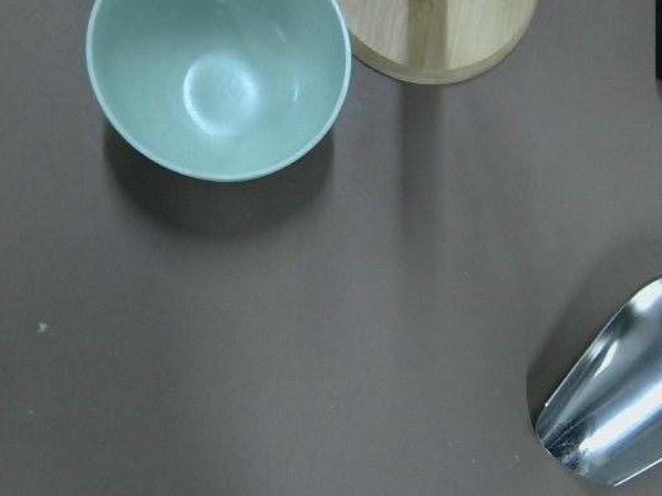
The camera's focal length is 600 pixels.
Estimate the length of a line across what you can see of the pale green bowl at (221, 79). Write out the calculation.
True size ≈ 12.9 cm
Opposite edges: (92, 82), (347, 82)
Size in the image = 347 − 92 = 255 px
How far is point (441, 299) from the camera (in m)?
0.37
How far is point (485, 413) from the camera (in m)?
0.38
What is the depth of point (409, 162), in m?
0.38
